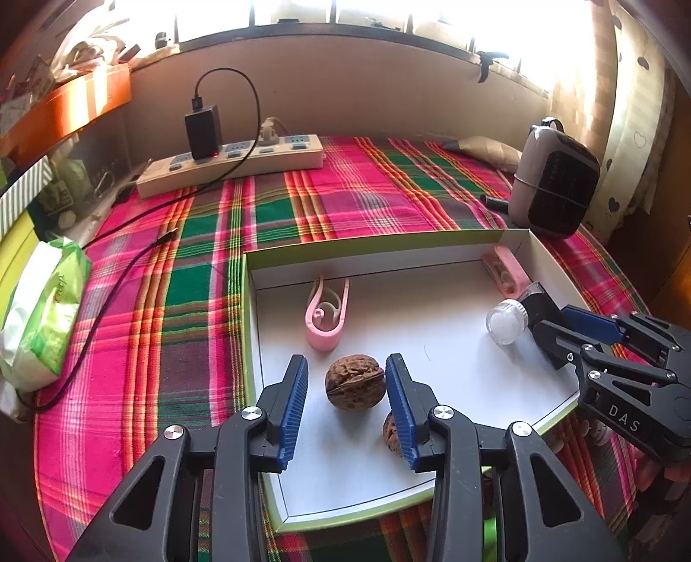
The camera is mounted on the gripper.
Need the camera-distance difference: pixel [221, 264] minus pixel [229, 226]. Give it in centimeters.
-3.2 cm

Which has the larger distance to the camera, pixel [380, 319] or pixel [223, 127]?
Pixel [223, 127]

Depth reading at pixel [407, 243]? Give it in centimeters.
17.9 cm

